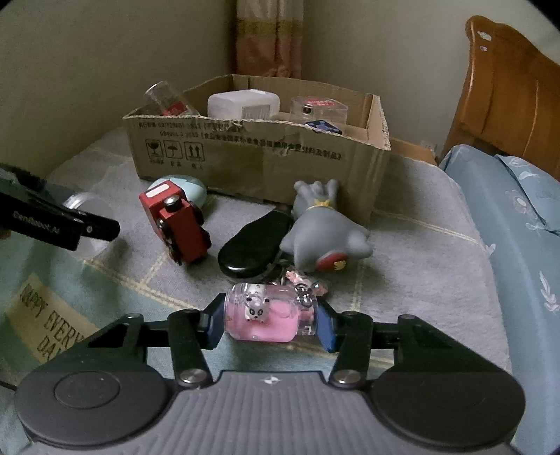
Q1. What distance separates the red wooden toy train @ (179, 224) from the camera? Reply in plain English.
A1. The image puts the red wooden toy train @ (179, 224) at a depth of 16.0 cm.

Q2. Compute the depth difference, the spot at (137, 224) minus the spot at (442, 338). Reply in plain English.
A2. The camera's distance to the spot at (137, 224) is greater than its distance to the spot at (442, 338) by 14.6 cm.

Q3. Of the two, the spot at (462, 297) and the spot at (382, 53), which one is farther back? Reply in plain English.
A3. Of the spot at (462, 297) and the spot at (382, 53), the one sitting further away is the spot at (382, 53).

Q4. Tell me the distance from the camera to the brown cardboard box @ (266, 158). Reply in plain English.
A4. The distance between the lens and the brown cardboard box @ (266, 158) is 20.4 cm.

Q5. I'm wondering how far the red wooden toy train @ (179, 224) is from the brown cardboard box @ (266, 158). Reply in plain English.
A5. Going straight from the brown cardboard box @ (266, 158) to the red wooden toy train @ (179, 224) covers 9.0 cm.

Q6. Kindly provide the distance between the spot at (382, 53) and the spot at (93, 230). Reply in plain English.
A6. The distance of the spot at (382, 53) from the spot at (93, 230) is about 118.4 cm.

